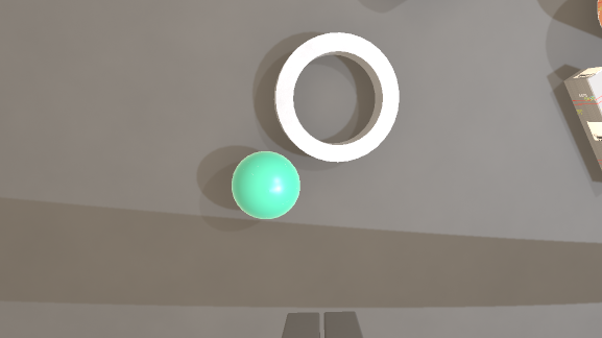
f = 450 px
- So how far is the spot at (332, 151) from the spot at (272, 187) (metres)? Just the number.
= 0.066
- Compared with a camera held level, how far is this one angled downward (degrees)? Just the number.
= 80
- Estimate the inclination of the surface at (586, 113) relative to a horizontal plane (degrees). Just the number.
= 90
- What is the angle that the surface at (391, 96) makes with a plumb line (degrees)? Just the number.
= 90
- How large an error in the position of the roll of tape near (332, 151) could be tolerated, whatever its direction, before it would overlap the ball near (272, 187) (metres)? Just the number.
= 0.013
